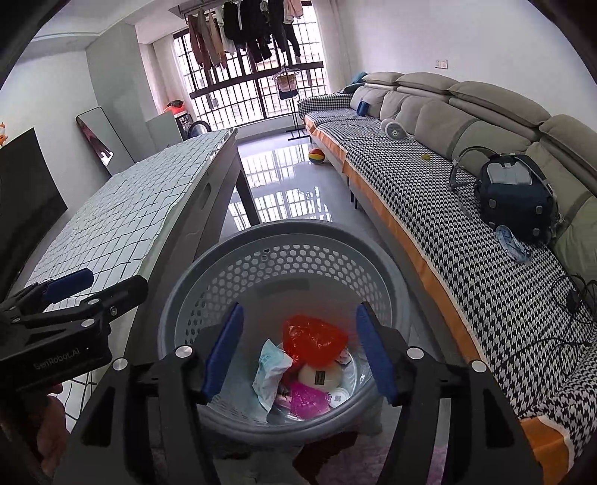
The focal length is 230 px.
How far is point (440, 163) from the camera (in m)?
0.932
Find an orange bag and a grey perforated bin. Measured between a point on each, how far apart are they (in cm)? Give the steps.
Orange bag: pixel (313, 342), depth ≈ 34.6 cm
Grey perforated bin: pixel (283, 270), depth ≈ 35.1 cm
Offset in the image plane ≈ 12.5 cm
Depth offset = 35.1 - 34.6 = 0.5 cm
Distance = √(offset in the image plane² + depth offset²) = √(12.5² + 0.5²) = 12.5 cm
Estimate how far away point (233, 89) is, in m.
2.996
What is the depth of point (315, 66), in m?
2.854
